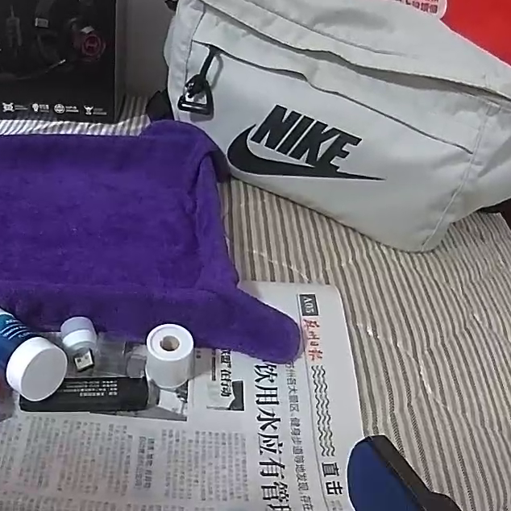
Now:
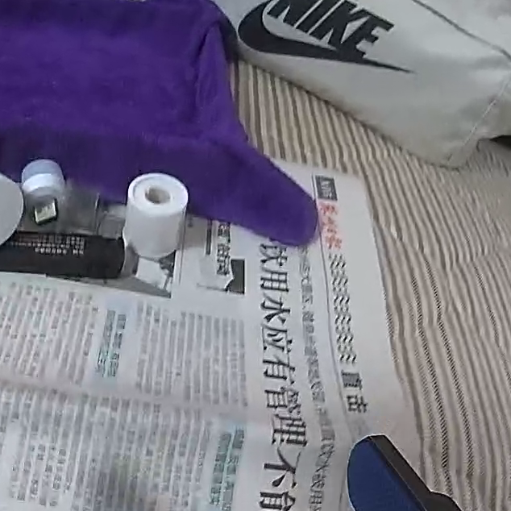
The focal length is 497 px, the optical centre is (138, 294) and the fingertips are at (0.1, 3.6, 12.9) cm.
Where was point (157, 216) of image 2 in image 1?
[171, 361]
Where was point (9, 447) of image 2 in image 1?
out of view
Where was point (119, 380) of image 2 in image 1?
[153, 490]
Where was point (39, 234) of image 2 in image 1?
[81, 380]
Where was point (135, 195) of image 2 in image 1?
[152, 345]
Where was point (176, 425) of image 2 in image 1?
out of view
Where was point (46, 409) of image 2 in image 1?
out of view
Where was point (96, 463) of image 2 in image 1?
out of view
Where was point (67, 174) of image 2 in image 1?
[98, 328]
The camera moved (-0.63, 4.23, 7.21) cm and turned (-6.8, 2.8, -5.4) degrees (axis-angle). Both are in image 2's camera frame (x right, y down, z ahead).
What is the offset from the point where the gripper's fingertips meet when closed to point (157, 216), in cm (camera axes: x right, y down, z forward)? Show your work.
Same point in image 1: (171, 361)
Lens distortion: small
Corrected for the turn = (171, 361) rotated by (6.8, -2.8, 5.4) degrees = (143, 303)
Parallax in y = 303 - 216 = 87 px
Pixels from centre = 303 - 294 = 9 px
Depth = (focal length × move down - pixels from centre × move ahead) / parallax = (497 × 4.23 - 9 × 7.21) / 87 = (2102.31 - 64.89) / 87 = 2037.42 / 87 = 23.4 cm
Right of the camera = (x - centre x) × depth / focal length = (157 - 138) × 23.4 / 497 = 0.9 cm
Down from the camera = (y - centre y) × depth / focal length = (216 - 294) × 23.4 / 497 = -3.7 cm
Offset = (right, down, depth) - fingertips = (0.9, -3.7, 23.4) - (0.1, 3.6, 12.9) = (0.8, -7.3, 10.5) cm
Would closing now pinch that exact spot? no
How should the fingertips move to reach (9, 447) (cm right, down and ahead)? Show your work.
Same point in image 1: out of view, so can't triangulate
Estimated depth ≈ 17.7 cm
Right of the camera ≈ -4.9 cm
Down from the camera ≈ 5.8 cm
Offset = (right, down, depth) - fingertips = (-4.9, 5.8, 17.7) - (0.1, 3.6, 12.9) = (-5.0, 2.2, 4.8) cm
Would closing now pinch that exact spot? no
